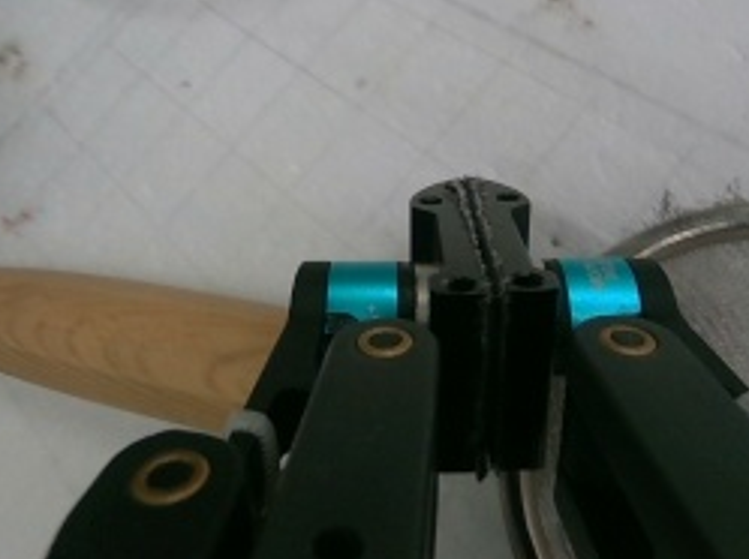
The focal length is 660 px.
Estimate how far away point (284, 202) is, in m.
0.136
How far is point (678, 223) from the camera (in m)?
0.107
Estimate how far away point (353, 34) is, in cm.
14.6
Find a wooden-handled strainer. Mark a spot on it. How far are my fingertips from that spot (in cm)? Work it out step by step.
Where the fingertips would meet: at (448, 250), depth: about 11.2 cm
Wooden-handled strainer: at (106, 335), depth: about 12.7 cm
Ahead = object depth - fingertip depth = 12.7 - 11.2 = 1.5 cm
Right of the fingertips: about -6.5 cm
Down from the fingertips: about 1.7 cm
Straight-line distance = sqrt(ahead^2 + right^2 + down^2) = sqrt(1.5^2 + (-6.5)^2 + 1.7^2) = 6.9 cm
